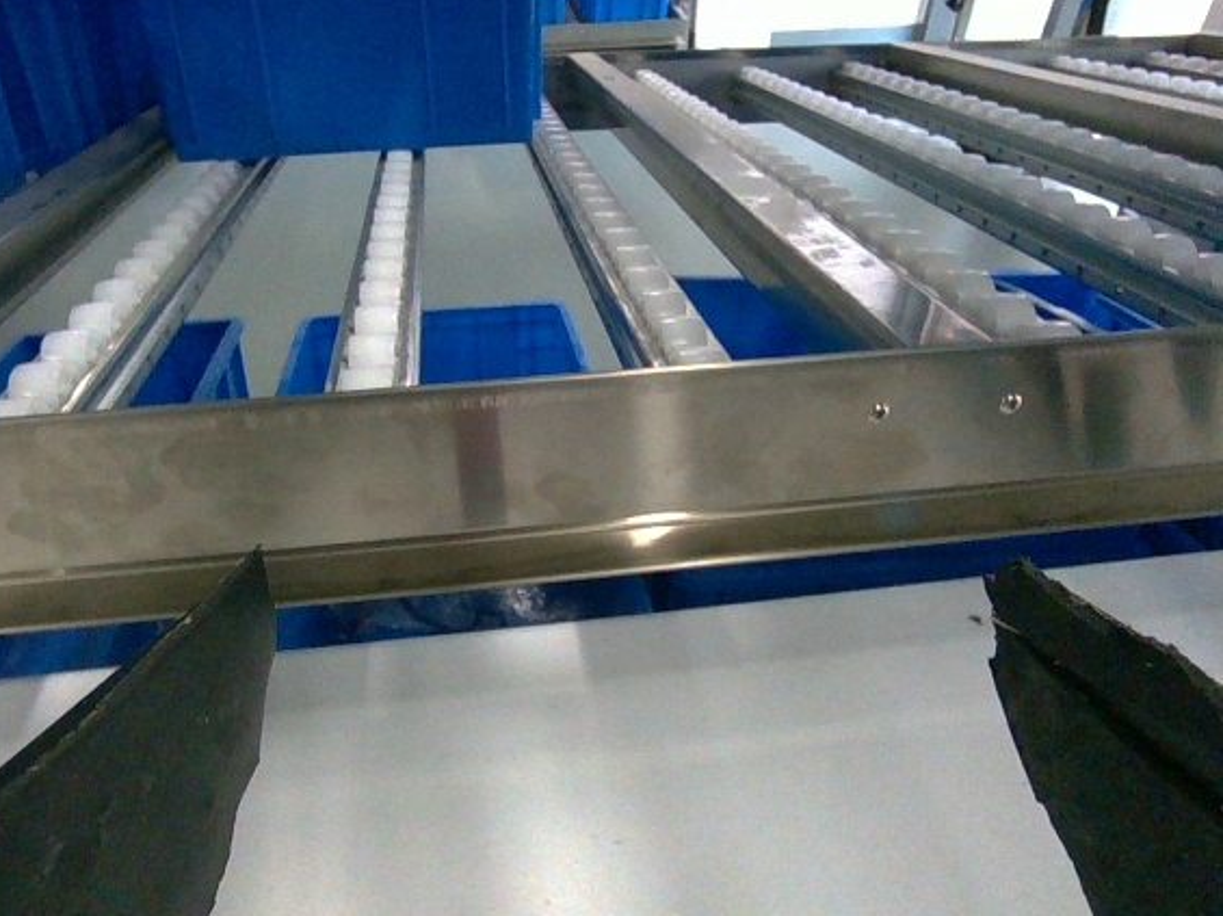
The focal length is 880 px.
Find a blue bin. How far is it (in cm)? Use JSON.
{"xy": [321, 66], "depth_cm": 71.6}
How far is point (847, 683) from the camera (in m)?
0.416
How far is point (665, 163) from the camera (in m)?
0.679
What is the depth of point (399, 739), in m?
0.391
